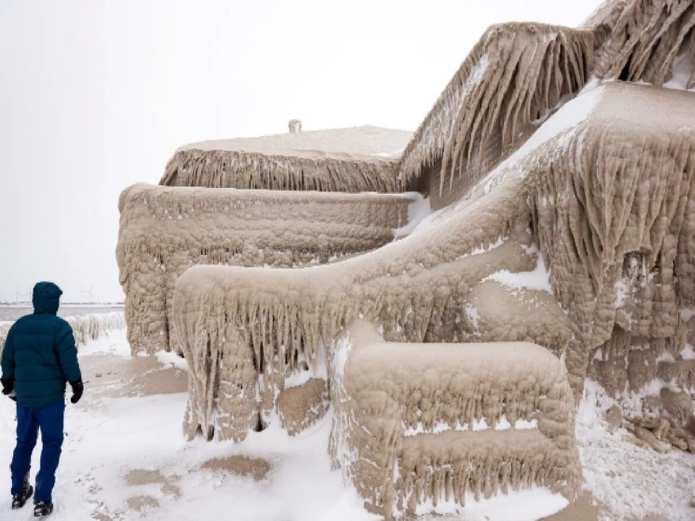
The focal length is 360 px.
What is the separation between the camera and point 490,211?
11.4 ft

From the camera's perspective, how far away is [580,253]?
310cm

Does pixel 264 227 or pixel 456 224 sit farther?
pixel 264 227

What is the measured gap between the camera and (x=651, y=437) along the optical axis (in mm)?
3294

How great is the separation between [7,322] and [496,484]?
39.4 feet

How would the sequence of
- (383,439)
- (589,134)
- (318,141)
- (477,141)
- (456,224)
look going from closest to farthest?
(383,439) < (589,134) < (456,224) < (477,141) < (318,141)

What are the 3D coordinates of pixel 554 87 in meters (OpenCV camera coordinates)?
(2.31, -1.94, 4.16)

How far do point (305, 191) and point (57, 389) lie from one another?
4664 mm

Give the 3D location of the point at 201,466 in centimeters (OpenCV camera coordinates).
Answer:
(-117, 164, 288)

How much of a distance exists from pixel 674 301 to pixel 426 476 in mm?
2632

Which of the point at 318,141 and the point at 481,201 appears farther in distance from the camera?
the point at 318,141

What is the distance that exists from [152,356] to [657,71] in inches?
280

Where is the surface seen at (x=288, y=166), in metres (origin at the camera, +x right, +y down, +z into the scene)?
(-1.11, -1.75, 6.76)

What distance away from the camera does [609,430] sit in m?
3.38

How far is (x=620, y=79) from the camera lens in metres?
3.81

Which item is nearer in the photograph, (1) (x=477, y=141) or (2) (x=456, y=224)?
(2) (x=456, y=224)

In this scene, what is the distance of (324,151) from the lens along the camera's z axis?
23.5 feet

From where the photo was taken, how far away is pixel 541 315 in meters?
3.16

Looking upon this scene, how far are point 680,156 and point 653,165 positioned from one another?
0.23 m

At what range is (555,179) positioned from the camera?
127 inches

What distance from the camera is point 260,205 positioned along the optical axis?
5902mm

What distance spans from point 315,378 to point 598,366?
109 inches

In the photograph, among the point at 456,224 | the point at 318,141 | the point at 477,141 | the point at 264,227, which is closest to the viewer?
the point at 456,224
